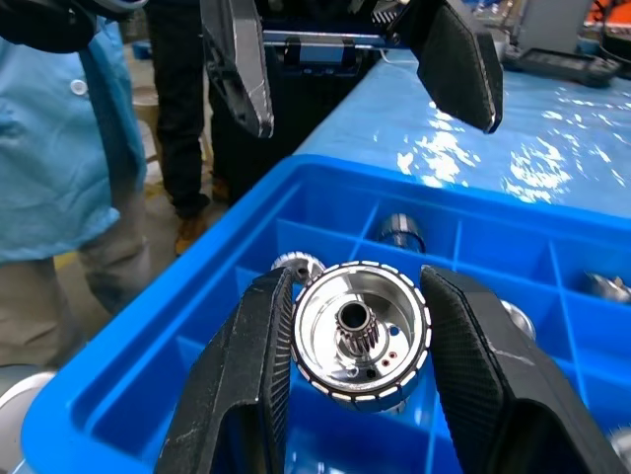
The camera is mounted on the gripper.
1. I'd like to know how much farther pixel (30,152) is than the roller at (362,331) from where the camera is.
Roughly 38.2 cm.
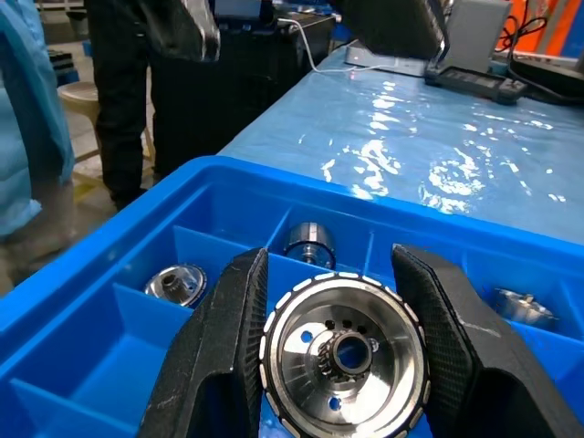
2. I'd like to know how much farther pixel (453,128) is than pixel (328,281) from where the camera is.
Roughly 45.5 cm.
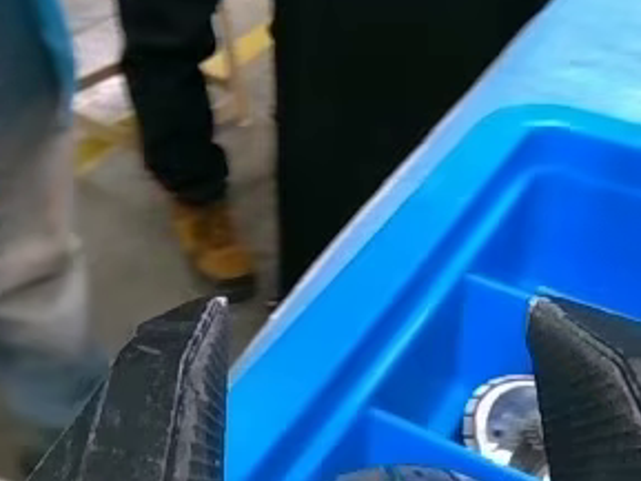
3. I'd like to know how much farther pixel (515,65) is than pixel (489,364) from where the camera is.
Roughly 18.5 cm.
